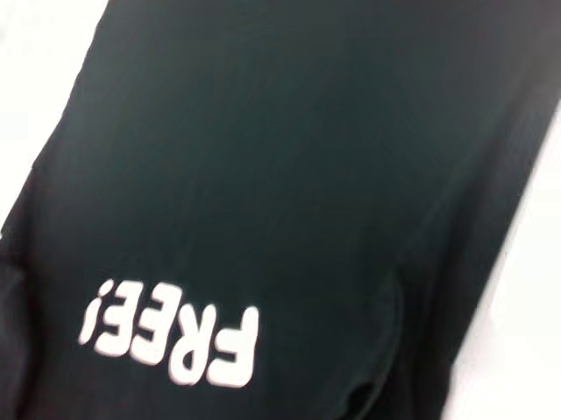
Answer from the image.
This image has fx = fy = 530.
<question>What's the range from the camera to the spot at pixel (174, 327)?
1: 37.0 centimeters 2: 23.2 centimeters 3: 14.5 centimeters 4: 9.1 centimeters</question>
<answer>1</answer>
<question>The shirt near (263, 175) or the spot at pixel (429, 378): which one is farther away from the camera?
1: the shirt near (263, 175) 2: the spot at pixel (429, 378)</question>
<answer>1</answer>
<question>Taking 56 centimeters as the threshold, is the spot at pixel (146, 229) beyond it from the camera?
1: No 2: Yes</question>
<answer>1</answer>
<question>How far off is the spot at pixel (415, 133) from whoever took this picture?
1: 32.2 centimeters 2: 53.6 centimeters</question>
<answer>1</answer>
<question>The spot at pixel (91, 106) further away than the spot at pixel (202, 64)?
1: Yes 2: No</question>
<answer>1</answer>
<question>For this image, determine the depth of the spot at pixel (386, 125).
1: 18.3 centimeters 2: 62.4 centimeters 3: 33.8 centimeters</question>
<answer>3</answer>
